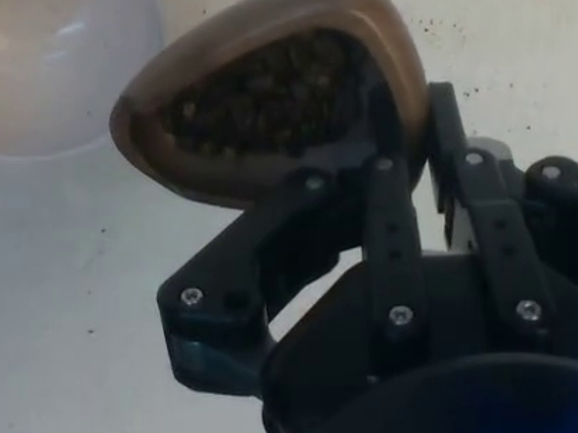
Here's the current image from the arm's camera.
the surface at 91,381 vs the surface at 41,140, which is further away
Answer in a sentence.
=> The surface at 91,381 is more distant.
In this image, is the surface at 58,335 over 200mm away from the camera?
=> yep
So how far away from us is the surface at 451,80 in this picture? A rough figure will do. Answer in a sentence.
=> It's roughly 448mm from the lens.
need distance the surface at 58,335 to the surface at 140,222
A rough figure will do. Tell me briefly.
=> Estimated: 102mm.
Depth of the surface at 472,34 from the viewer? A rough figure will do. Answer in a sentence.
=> It's roughly 433mm from the lens.
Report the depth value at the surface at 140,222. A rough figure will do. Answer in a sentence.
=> The camera is 477mm from the surface at 140,222.
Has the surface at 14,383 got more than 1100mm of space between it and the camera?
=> nope
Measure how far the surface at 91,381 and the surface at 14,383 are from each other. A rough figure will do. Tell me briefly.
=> Straight line: 47mm.
